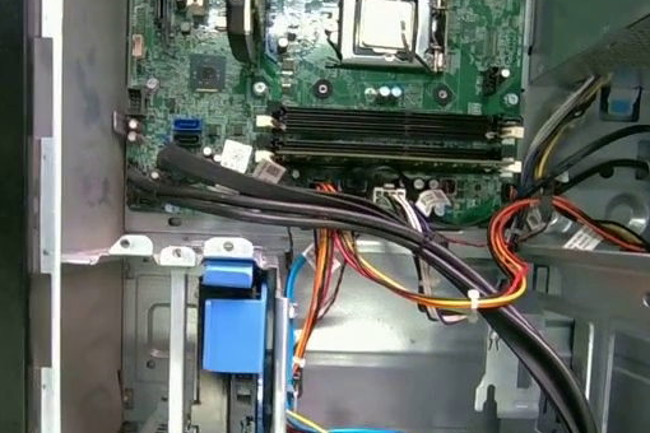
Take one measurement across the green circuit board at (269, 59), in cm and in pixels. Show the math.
True size: about 24.3 cm
Opposite edges: (129, 59), (521, 59)
Size in pixels = 521 - 129 = 392 px
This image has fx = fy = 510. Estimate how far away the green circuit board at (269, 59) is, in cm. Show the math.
Depth = focal length * true size / size in pixels = 510 * 24.3 / 392 = 31.6 cm
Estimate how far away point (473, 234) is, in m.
0.324
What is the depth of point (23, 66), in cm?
15.5
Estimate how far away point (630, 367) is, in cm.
27.4
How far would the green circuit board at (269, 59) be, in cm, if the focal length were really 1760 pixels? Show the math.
Depth = focal length * true size / size in pixels = 1760 * 24.3 / 392 = 109.1 cm
